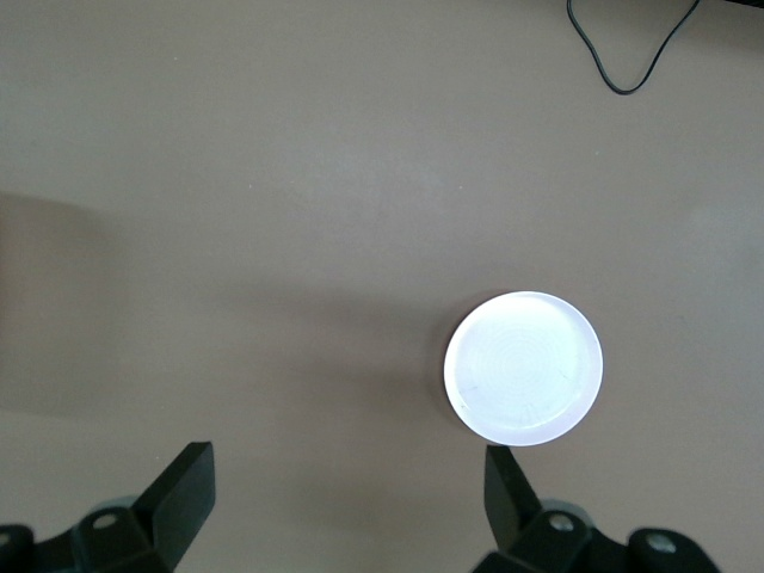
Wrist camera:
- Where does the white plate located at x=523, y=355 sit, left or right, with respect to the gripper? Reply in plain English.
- Should be right.
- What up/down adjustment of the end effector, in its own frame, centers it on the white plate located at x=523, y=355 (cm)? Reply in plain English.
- Move the gripper 6.4 cm down.
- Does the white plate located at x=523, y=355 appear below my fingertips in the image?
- No.
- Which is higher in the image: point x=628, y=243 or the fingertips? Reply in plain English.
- In the image, point x=628, y=243 appears higher than the fingertips.
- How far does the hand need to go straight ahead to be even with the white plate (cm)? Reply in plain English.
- Roughly 37.7 cm.
